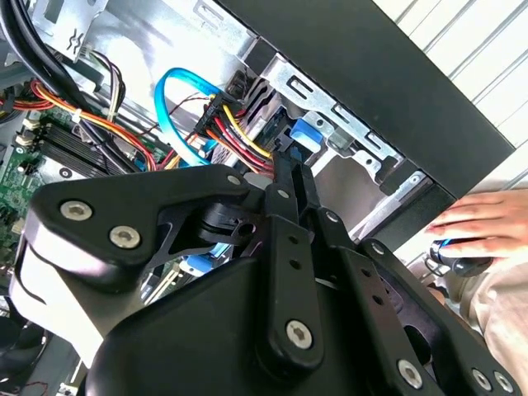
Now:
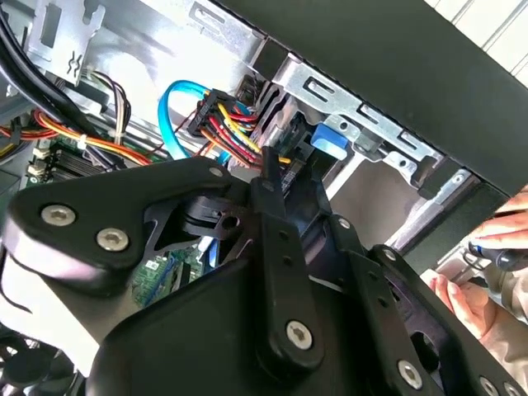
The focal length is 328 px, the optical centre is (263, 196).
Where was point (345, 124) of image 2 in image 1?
[321, 121]
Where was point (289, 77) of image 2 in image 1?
[275, 74]
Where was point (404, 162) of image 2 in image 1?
[370, 160]
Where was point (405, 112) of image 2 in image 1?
[372, 115]
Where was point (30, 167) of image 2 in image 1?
[18, 137]
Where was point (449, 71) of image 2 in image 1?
[411, 83]
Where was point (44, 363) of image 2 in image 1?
[13, 332]
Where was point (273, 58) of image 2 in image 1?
[263, 56]
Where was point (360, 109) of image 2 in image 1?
[335, 108]
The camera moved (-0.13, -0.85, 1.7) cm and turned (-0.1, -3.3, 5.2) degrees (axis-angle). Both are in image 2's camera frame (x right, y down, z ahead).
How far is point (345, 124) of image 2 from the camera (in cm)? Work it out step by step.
In image 1: (321, 121)
Lens distortion: small
With the camera's turn undone = (321, 121) rotated by (0.1, 3.3, -5.2) degrees = (334, 114)
Parallax in x = 334 - 345 = -11 px
Pixels from centre = 334 - 263 = 71 px
Depth = (focal length * move right - pixels from centre * move ahead) / parallax = (328 * (-0.13) - 71 * 1.7) / (-11) = (-42.64 - 120.7) / (-11) = -163.34 / (-11) = 14.8 cm
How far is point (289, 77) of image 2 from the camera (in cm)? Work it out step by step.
In image 1: (275, 74)
Lens distortion: small
With the camera's turn undone = (275, 74) rotated by (0.1, 3.3, -5.2) degrees = (283, 72)
Parallax in x = 283 - 289 = -6 px, too small to triangulate
Depth: about 12.1 cm
